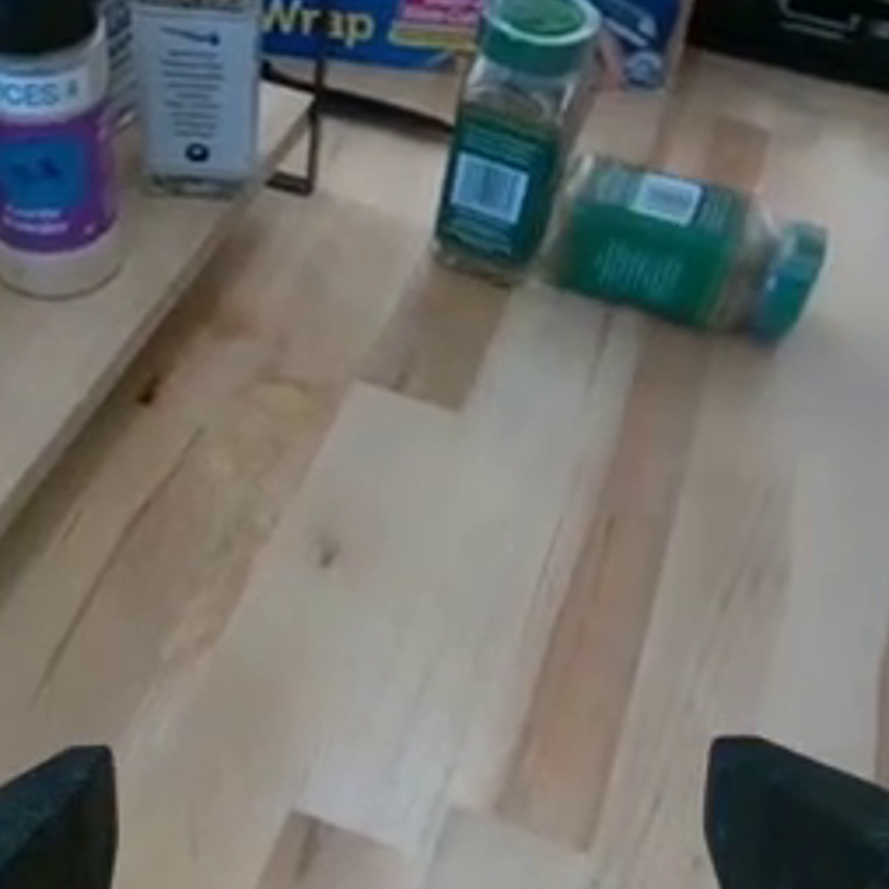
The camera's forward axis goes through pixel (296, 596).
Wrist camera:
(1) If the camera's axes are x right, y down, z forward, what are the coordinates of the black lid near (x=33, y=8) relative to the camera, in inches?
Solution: (-2.9, -6.6, 12.7)
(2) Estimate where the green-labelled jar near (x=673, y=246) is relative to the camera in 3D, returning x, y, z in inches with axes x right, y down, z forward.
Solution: (6.1, -5.5, 18.0)
